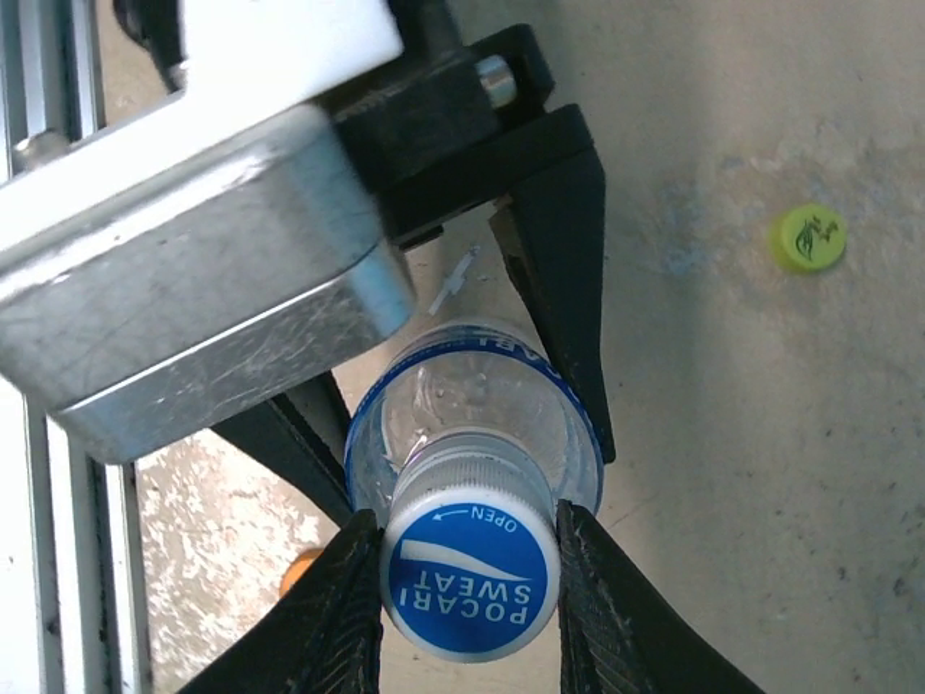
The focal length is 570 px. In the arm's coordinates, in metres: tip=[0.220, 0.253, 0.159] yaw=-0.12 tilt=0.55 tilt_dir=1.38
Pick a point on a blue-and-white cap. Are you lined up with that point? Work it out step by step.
Blue-and-white cap: pixel (470, 553)
Spot straight below the gripper: (471, 536)
Error right in the picture ≈ 0.000 m
Error up in the picture ≈ 0.000 m
Picture right, in the arm's axes = (cos(yaw), sin(yaw)) = (cos(-0.12), sin(-0.12)) = (0.993, -0.120)
Picture up, in the arm's axes = (-sin(yaw), cos(yaw)) = (0.120, 0.993)
Move = error right × picture right + error up × picture up = 0.000 × (0.993, -0.120) + 0.000 × (0.120, 0.993) = (0.000, 0.000) m
Target = tip + move = (0.220, 0.253) + (0.000, 0.000) = (0.220, 0.253) m
Length of the move = √(0.000² + 0.000²) = 0.000 m
Lined up (within 0.02 m)? 0.000 < 0.02, so yes
